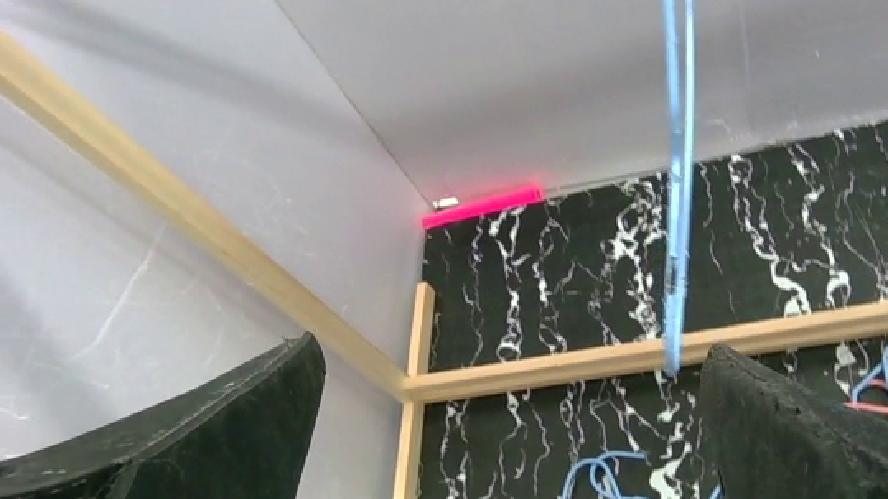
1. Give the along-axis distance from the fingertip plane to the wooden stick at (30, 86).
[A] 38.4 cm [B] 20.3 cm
B
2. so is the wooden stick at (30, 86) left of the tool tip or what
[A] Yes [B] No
A
